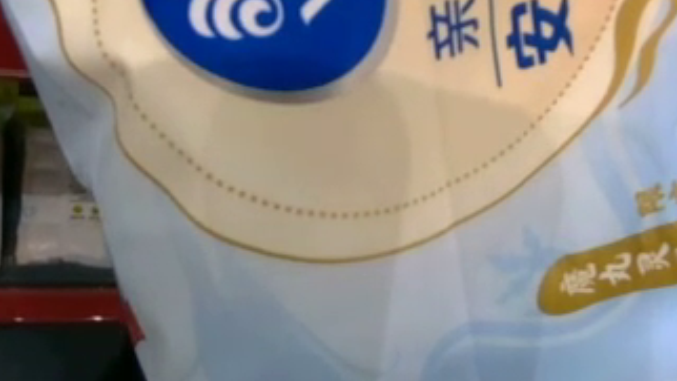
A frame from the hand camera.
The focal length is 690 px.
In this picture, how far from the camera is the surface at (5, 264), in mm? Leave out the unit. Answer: 687
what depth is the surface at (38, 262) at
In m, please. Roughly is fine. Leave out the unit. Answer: 0.69
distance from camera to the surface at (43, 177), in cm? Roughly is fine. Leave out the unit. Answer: 72
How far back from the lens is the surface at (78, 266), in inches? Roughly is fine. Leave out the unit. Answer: 28
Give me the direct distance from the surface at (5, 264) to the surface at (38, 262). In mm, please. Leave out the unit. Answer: 32
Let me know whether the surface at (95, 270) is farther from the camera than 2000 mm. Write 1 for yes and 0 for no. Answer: 0
